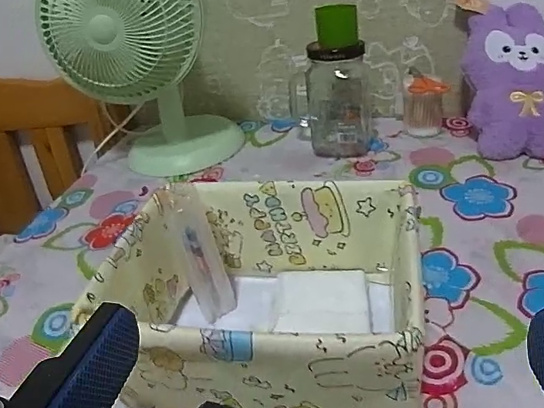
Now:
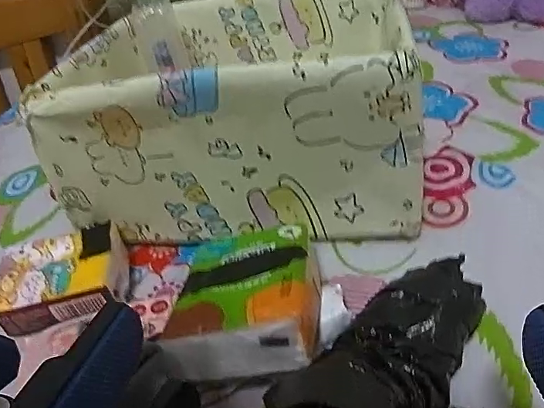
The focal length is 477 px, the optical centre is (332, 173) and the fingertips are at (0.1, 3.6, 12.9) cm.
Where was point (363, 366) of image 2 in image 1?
out of view
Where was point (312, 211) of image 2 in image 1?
out of view
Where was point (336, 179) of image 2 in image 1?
[348, 406]
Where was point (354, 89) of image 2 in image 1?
[367, 360]
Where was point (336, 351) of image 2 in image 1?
out of view
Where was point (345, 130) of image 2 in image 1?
[357, 381]
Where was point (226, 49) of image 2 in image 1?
[251, 231]
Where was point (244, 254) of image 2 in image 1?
out of view
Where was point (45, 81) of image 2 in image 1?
[90, 286]
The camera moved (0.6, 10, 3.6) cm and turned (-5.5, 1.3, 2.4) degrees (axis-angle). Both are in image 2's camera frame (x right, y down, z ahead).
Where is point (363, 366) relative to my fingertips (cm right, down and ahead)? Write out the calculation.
Same point in image 1: out of view, so can't triangulate
Depth ≈ 12.7 cm
Right of the camera ≈ 0.9 cm
Down from the camera ≈ 5.4 cm
Offset = (right, down, depth) − fingertips = (0.9, 5.4, 12.7) − (0.1, 3.6, 12.9) = (0.8, 1.8, -0.2) cm
Between the fingers? maybe
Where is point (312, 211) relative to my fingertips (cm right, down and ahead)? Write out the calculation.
Same point in image 1: out of view, so can't triangulate
Depth ≈ 22.5 cm
Right of the camera = (x − centre x) × depth / focal length = (312 − 332) × 22.5 / 477 = -0.9 cm
Down from the camera = (y − centre y) × depth / focal length = (211 − 173) × 22.5 / 477 = 1.8 cm
Offset = (right, down, depth) − fingertips = (-0.9, 1.8, 22.5) − (0.1, 3.6, 12.9) = (-1.0, -1.8, 9.6) cm
Between the fingers? no
